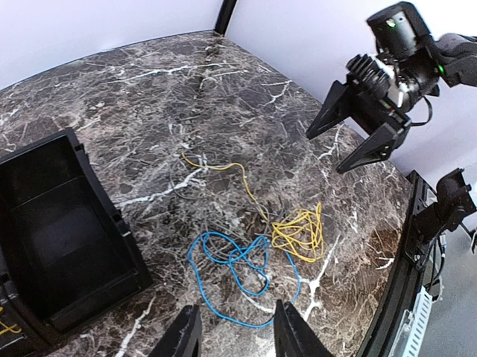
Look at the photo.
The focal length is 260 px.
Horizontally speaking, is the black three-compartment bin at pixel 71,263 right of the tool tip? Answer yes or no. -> No
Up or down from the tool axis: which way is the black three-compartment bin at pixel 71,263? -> Down
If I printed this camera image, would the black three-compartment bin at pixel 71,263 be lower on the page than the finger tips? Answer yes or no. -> No
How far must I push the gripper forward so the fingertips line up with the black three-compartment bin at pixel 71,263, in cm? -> About 10.6 cm
